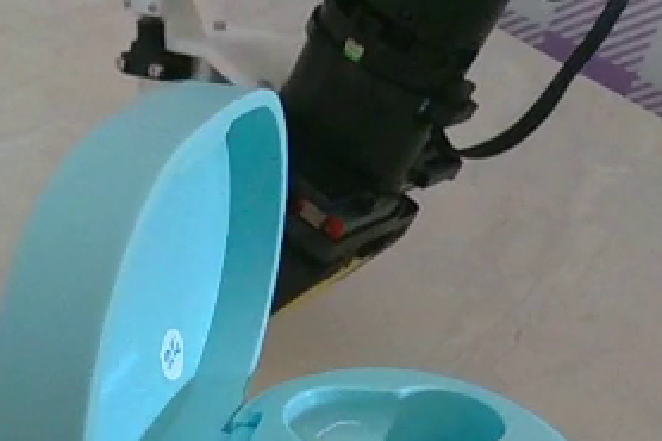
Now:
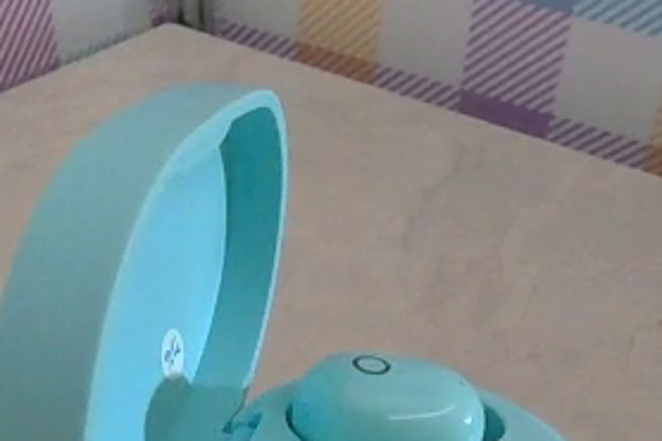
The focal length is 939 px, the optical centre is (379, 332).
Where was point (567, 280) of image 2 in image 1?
[634, 247]
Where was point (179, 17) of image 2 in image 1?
out of view
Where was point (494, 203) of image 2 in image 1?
[569, 153]
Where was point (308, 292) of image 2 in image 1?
hidden
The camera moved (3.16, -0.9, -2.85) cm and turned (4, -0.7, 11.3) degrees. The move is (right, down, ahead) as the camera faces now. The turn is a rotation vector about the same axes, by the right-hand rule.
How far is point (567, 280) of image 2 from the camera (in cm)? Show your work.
In image 1: (634, 247)
Lens distortion: small
With the camera's turn undone = (634, 247) rotated by (-4, 0.7, -11.3) degrees = (630, 263)
Parallax in x = 630 - 567 = 63 px
Pixels from centre = 630 - 379 = 251 px
Depth = (focal length * move right - pixels from centre * move ahead) / parallax = (939 * 3.16 - 251 * (-2.85)) / 63 = (2967.24 - (-715.35)) / 63 = 3682.59 / 63 = 58.5 cm
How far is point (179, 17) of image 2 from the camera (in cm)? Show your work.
In image 1: out of view, so can't triangulate
Depth ≈ 92.6 cm
